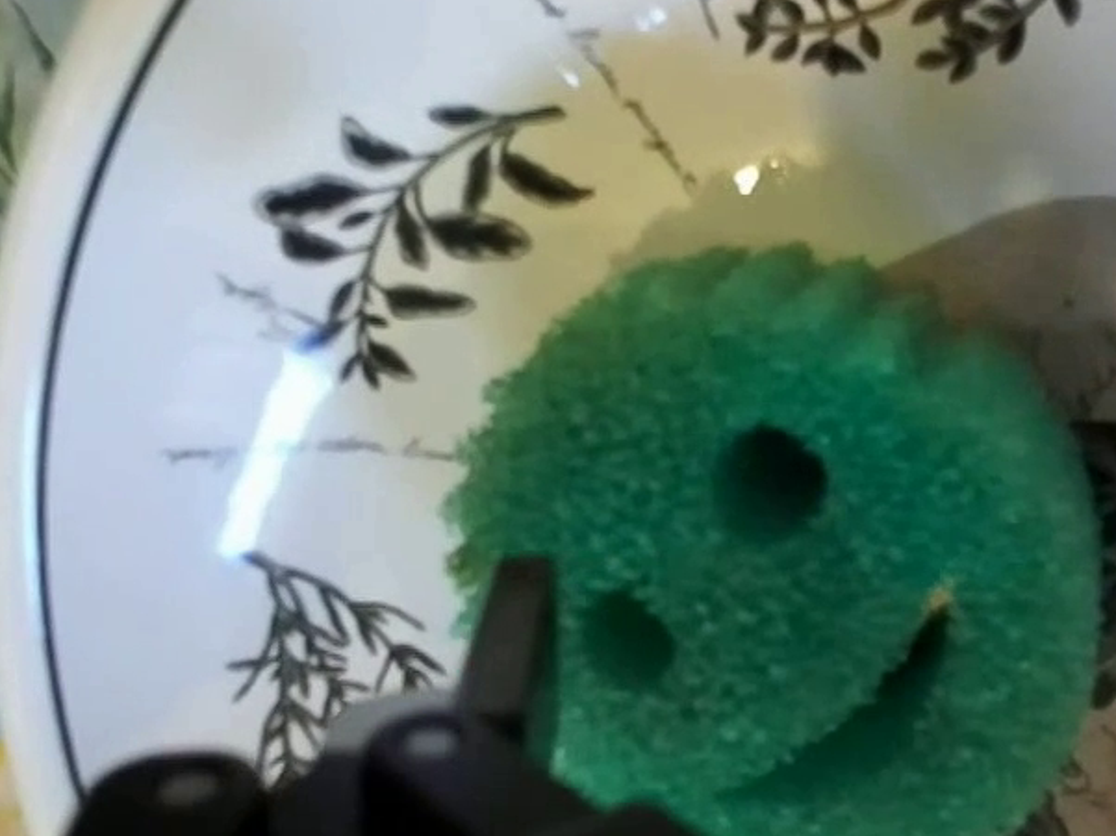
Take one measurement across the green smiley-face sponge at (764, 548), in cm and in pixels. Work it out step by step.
Real size ≈ 9.1 cm
Edges: (484, 415), (1090, 704)
Apparent size = sqrt((1090 - 484)^2 + (704 - 415)^2) = 671 px
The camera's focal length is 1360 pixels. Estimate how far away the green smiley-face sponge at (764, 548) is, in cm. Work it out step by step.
Depth = focal length * real size / apparent size = 1360 * 9.1 / 671 = 18.4 cm
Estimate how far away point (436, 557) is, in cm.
24.9
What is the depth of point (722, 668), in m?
0.180
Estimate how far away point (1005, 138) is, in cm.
19.7
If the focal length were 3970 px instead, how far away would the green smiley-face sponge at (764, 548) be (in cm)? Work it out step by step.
Depth = focal length * real size / apparent size = 3970 * 9.1 / 671 = 53.8 cm
